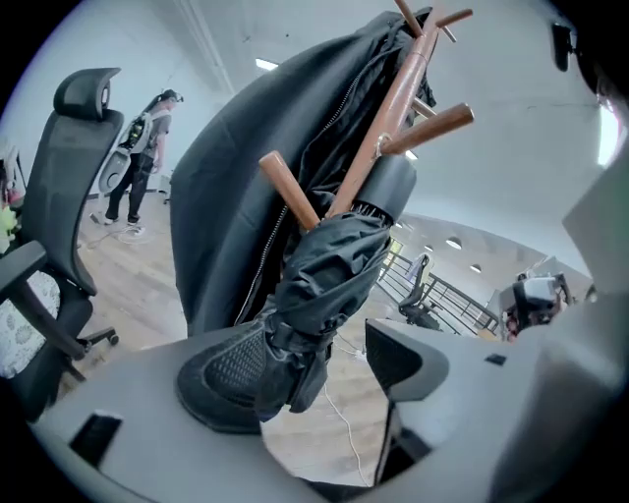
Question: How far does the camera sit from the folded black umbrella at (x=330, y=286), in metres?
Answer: 0.118 metres.

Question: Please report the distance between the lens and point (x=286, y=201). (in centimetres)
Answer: 12.4 centimetres.

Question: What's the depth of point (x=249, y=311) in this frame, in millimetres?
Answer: 206 millimetres.

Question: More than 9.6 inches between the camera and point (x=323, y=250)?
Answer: No.

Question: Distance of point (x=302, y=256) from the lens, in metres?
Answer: 0.122 metres.

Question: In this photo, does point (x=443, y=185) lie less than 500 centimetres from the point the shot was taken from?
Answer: Yes.

